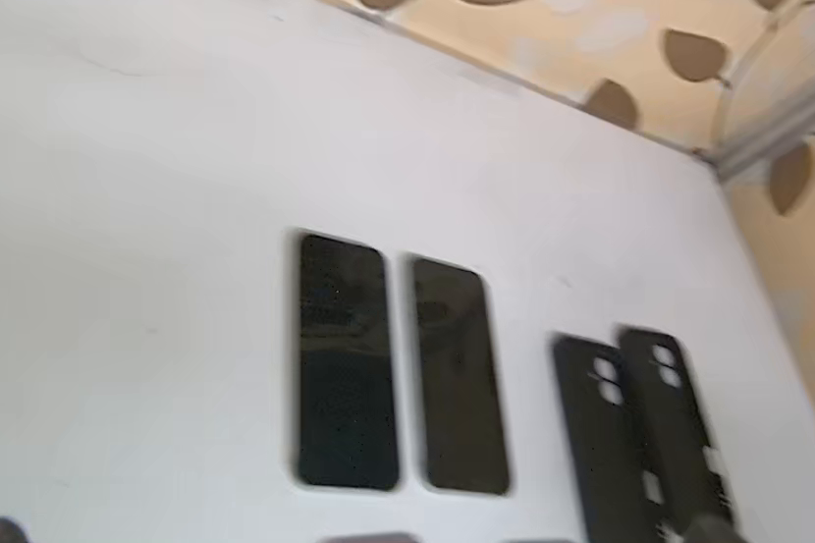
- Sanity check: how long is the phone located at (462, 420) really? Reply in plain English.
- It's 14.3 cm long.
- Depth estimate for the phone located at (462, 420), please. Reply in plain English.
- Approximately 42.1 cm.
